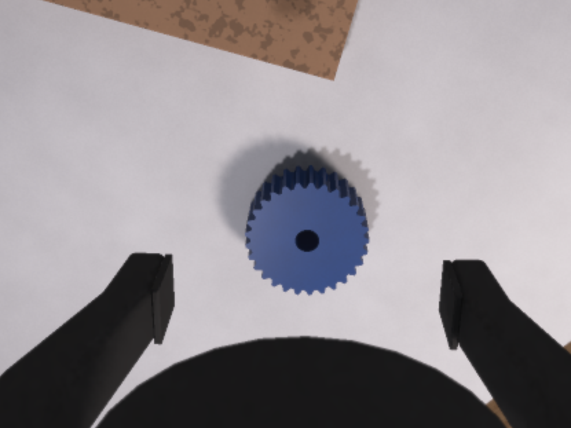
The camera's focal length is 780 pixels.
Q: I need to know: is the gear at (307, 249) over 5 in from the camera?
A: Yes
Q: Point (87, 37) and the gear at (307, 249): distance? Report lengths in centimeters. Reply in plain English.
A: The vector from point (87, 37) to the gear at (307, 249) has a length of 11.9 cm.
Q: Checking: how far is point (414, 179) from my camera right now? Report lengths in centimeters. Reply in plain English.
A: From where the picture was taken, point (414, 179) is about 32.0 cm away.
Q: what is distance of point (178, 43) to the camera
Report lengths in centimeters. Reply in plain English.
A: The camera is separated from point (178, 43) by 30.0 cm.
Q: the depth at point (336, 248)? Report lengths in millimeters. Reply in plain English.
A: Measured from the camera, point (336, 248) is 311 mm away.
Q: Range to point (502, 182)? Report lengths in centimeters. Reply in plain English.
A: The z-distance from the camera to point (502, 182) is 32.0 cm.
